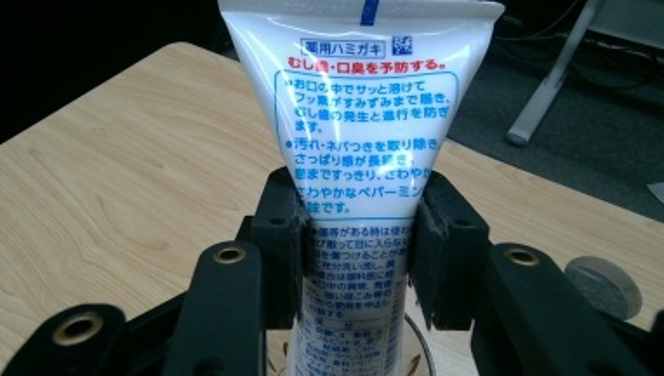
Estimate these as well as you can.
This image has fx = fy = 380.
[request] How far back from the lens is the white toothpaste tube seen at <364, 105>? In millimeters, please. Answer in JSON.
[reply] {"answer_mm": 83}
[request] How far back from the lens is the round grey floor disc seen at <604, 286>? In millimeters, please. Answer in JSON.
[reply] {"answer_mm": 292}
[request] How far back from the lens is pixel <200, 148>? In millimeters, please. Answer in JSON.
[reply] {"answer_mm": 377}
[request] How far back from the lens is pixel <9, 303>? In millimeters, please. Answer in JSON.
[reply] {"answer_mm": 276}
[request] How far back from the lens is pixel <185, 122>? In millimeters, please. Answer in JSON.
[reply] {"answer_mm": 403}
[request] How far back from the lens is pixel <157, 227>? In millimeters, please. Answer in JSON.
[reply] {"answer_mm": 318}
